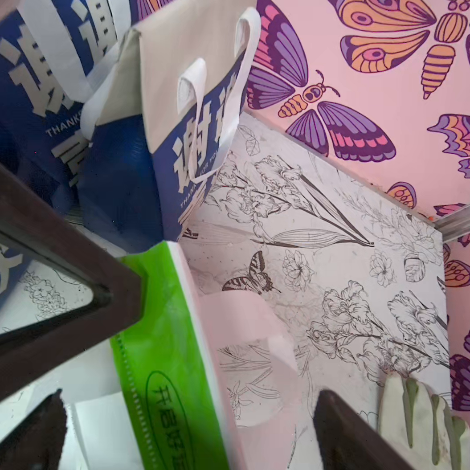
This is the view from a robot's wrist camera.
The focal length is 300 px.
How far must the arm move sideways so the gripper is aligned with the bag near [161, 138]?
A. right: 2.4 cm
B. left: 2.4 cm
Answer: B
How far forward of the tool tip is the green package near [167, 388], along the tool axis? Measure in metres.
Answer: 0.010 m
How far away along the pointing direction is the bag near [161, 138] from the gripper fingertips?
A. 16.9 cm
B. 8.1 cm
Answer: A
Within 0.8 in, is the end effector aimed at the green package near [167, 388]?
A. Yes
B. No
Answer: A
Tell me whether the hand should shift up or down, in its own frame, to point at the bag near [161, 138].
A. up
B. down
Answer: A
